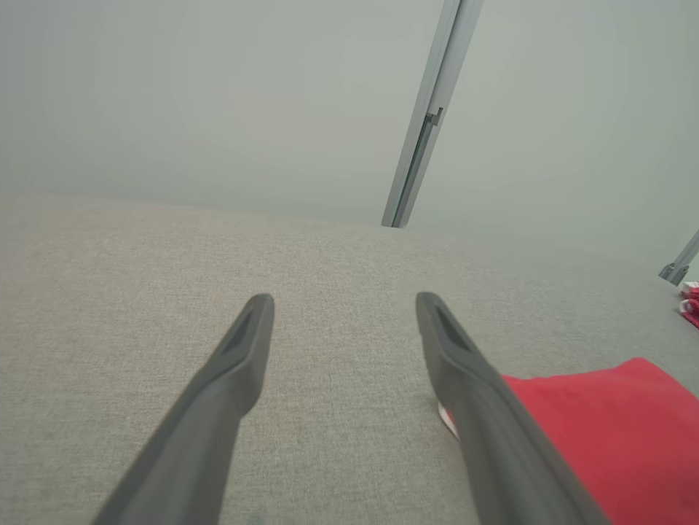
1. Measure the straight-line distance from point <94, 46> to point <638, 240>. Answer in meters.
1.37 m
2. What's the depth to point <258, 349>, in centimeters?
9 cm
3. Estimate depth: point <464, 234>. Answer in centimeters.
91 cm
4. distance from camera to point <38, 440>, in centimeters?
18 cm
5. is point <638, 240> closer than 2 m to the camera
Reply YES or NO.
YES
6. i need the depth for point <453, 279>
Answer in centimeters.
39 cm
